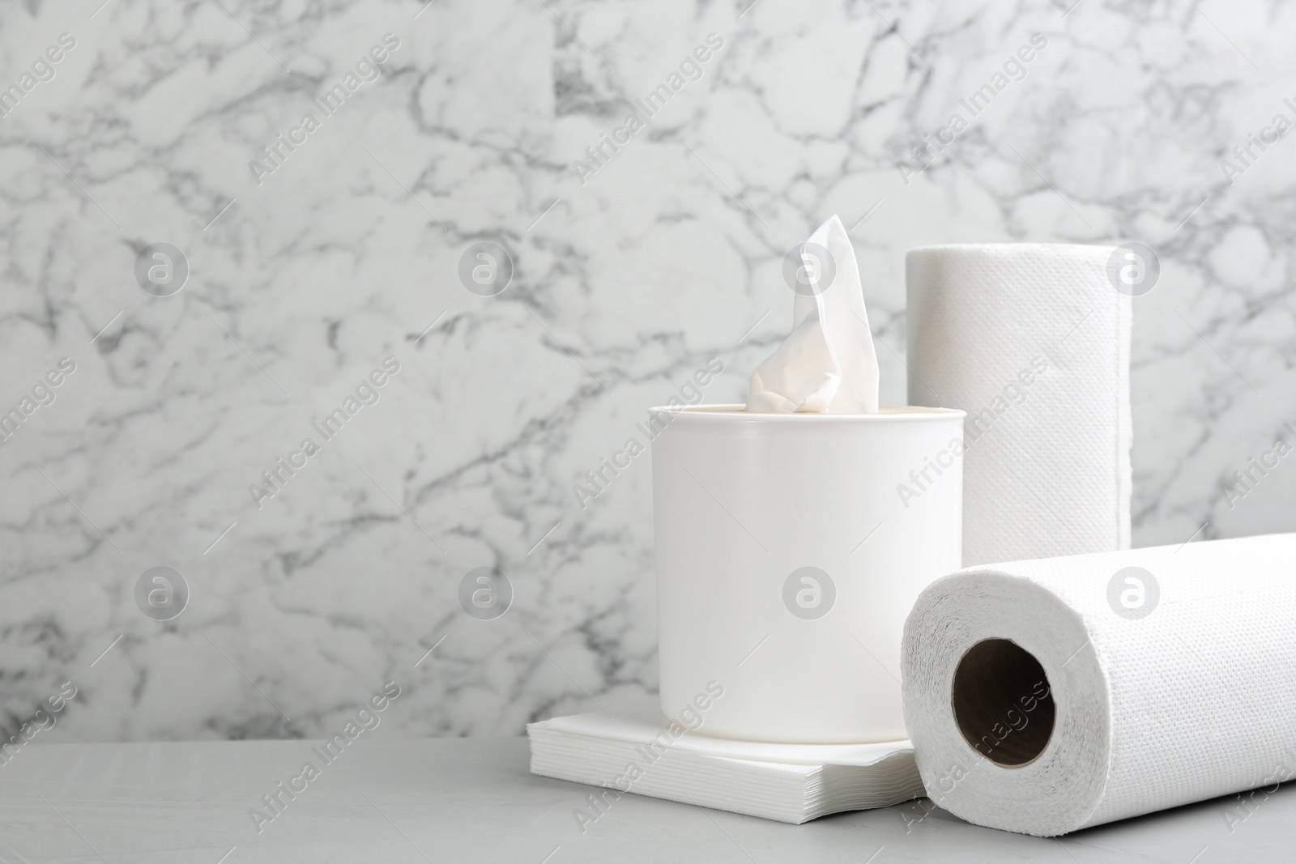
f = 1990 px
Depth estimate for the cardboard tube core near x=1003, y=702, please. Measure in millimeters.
That's 739 millimeters.
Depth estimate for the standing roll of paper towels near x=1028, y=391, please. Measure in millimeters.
That's 795 millimeters.
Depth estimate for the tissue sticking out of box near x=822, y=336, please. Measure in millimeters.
That's 754 millimeters.
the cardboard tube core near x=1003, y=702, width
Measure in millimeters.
The cardboard tube core near x=1003, y=702: about 48 millimeters.
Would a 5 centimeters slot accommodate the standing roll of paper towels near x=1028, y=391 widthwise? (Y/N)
N
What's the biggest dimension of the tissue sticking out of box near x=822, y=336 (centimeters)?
7.5 centimeters.
